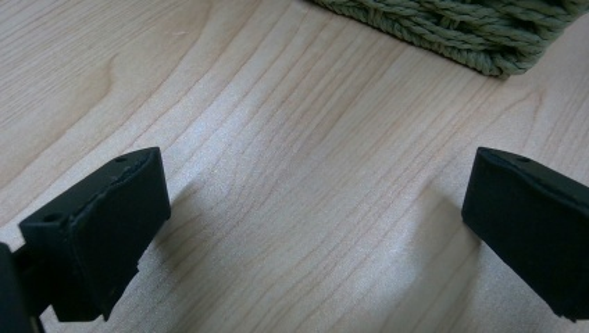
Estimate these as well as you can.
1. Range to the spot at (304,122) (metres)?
It's about 0.109 metres away.
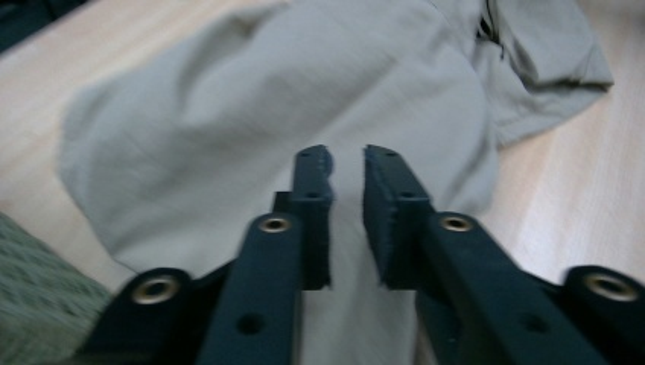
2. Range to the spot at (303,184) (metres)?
It's about 0.093 metres away.
